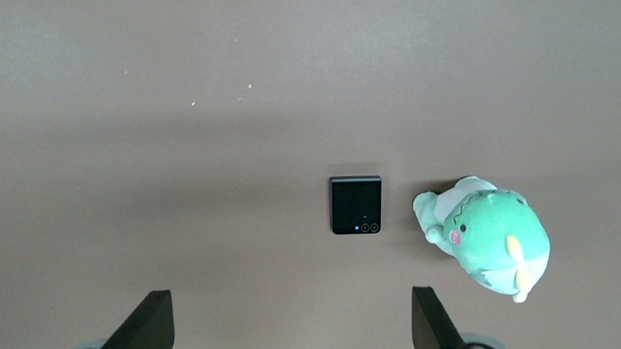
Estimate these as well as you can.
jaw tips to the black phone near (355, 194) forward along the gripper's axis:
40.2 cm.
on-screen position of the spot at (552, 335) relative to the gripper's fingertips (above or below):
Below.
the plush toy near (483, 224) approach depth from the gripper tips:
24.7 cm.
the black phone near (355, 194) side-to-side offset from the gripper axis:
6.5 cm right.
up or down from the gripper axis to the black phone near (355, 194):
Down.
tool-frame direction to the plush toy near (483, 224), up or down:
Down.
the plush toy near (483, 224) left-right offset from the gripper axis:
18.2 cm right.
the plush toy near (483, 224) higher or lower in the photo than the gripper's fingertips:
Higher.
